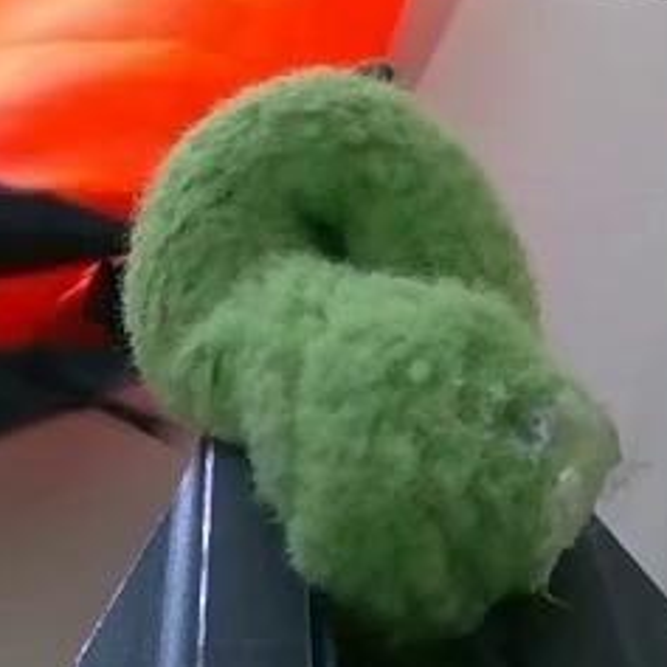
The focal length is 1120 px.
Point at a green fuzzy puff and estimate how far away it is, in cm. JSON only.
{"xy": [330, 282], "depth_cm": 7.7}
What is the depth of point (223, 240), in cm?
8.4
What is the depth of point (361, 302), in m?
0.072
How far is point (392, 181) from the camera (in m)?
0.083
